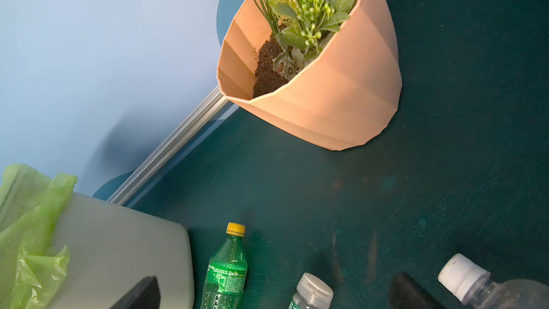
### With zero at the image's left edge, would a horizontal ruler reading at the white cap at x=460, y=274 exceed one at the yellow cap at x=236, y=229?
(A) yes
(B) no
A

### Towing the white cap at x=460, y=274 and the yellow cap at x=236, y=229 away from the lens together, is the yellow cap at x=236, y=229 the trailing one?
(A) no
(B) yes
A

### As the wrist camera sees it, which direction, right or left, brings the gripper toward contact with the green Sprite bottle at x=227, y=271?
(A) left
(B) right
A

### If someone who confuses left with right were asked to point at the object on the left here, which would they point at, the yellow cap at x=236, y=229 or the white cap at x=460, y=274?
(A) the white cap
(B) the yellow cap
A

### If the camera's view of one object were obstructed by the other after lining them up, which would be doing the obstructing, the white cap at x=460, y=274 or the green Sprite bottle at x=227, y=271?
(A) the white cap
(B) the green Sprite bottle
A

